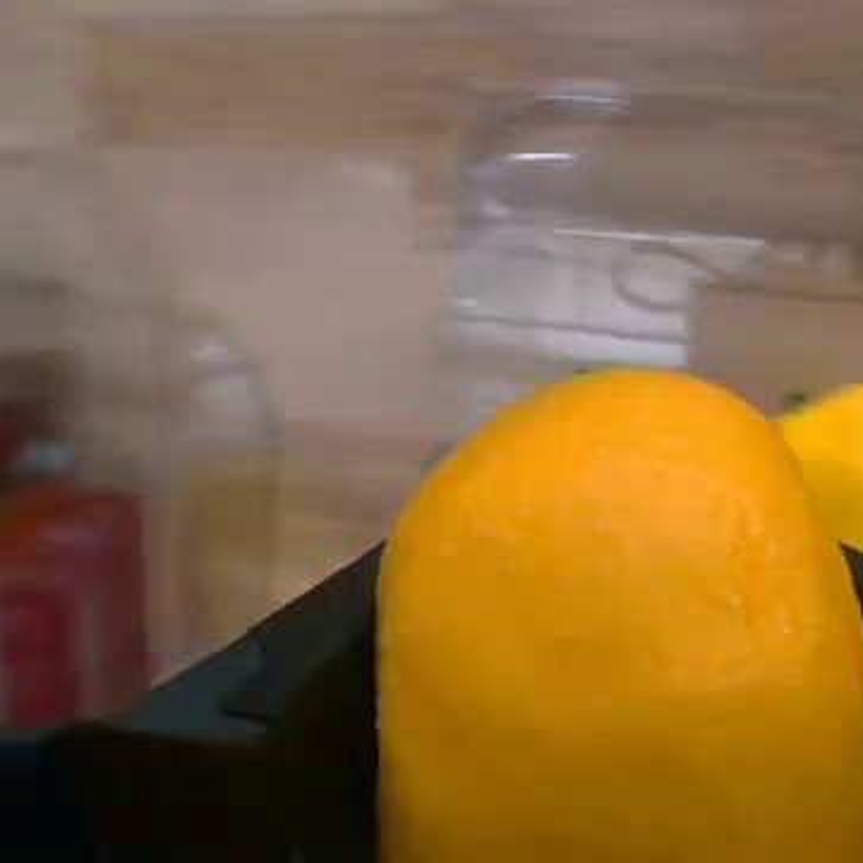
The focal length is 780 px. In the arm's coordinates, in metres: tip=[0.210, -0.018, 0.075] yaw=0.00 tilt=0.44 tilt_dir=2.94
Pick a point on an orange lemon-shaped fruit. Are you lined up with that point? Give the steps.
Orange lemon-shaped fruit: pixel (631, 629)
Spot straight below the gripper: (624, 564)
Offset right in the picture ≈ 0.013 m
Offset up in the picture ≈ 0.012 m (measured in the arm's xy plane; from this camera angle, the point appears below the landing spot)
Picture right, in the arm's axes = (cos(yaw), sin(yaw)) = (cos(0.00), sin(0.00)) = (1.000, 0.000)
Picture up, in the arm's axes = (-sin(yaw), cos(yaw)) = (0.000, 1.000)
Move = offset right × picture right + offset up × picture up = 0.013 × (1.000, 0.000) + 0.012 × (0.000, 1.000) = (0.013, 0.012) m
Goal = tip + move = (0.210, -0.018) + (0.013, 0.012) = (0.223, -0.006) m
Length of the move = √(0.013² + 0.012²) = 0.018 m
Lined up (within 0.02 m)? 0.018 < 0.02, so yes
